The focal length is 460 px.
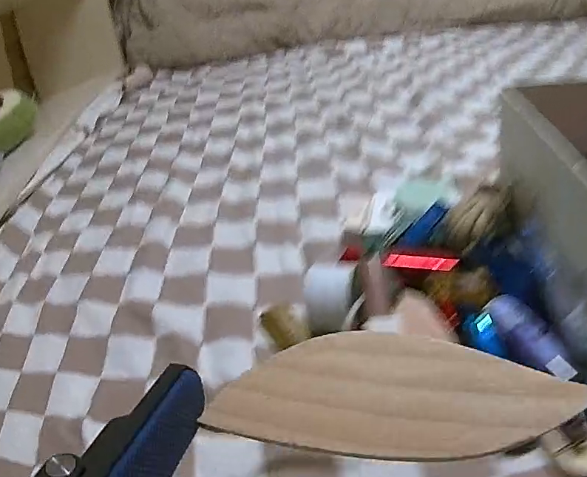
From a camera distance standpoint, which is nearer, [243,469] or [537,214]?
[243,469]

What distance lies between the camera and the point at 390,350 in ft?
0.344

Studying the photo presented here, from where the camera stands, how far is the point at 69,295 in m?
0.367

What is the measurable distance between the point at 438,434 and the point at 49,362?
1.023 feet

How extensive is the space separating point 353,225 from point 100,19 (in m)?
0.841

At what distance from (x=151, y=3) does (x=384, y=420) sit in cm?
103.1

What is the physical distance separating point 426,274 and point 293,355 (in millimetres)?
213

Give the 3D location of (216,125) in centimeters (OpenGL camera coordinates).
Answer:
(-11.4, 15.9, -63.0)

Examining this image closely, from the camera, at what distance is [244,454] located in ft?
0.753

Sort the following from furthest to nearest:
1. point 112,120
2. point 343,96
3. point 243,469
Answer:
point 112,120 → point 343,96 → point 243,469

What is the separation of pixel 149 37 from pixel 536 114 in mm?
841

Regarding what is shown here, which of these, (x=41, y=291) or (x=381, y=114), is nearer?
(x=41, y=291)

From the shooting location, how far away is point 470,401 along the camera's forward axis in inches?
3.64

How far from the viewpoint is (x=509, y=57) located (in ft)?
2.250

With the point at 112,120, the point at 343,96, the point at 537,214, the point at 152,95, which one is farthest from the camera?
the point at 152,95

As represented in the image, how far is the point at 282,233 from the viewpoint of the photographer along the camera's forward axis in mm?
407

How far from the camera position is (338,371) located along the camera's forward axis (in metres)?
0.104

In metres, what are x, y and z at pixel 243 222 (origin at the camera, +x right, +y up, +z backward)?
(-0.047, 0.014, -0.426)

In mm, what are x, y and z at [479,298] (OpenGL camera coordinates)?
(119, -39, -274)

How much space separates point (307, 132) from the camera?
56.7 cm

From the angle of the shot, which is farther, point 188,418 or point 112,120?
point 112,120

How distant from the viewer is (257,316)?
0.322 meters

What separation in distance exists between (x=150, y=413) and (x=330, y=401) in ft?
0.135
